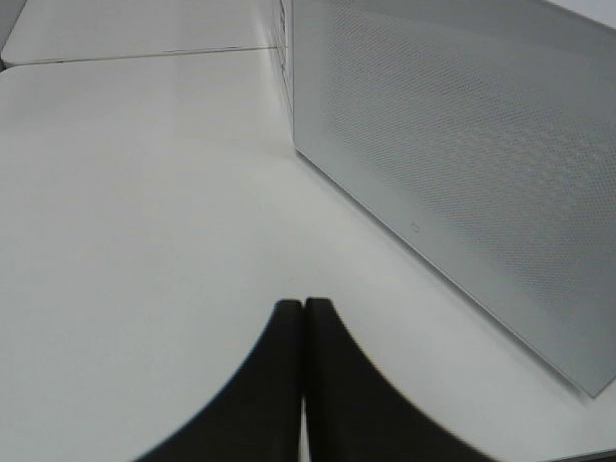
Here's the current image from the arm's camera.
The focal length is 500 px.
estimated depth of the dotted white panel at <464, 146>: 33 centimetres
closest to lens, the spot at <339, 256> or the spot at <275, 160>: the spot at <339, 256>
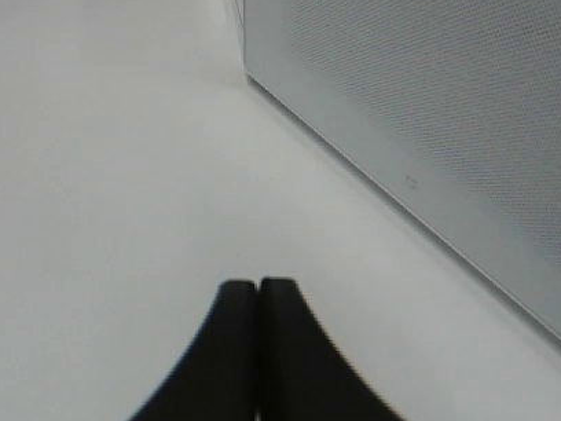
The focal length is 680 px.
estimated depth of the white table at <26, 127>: 49 centimetres
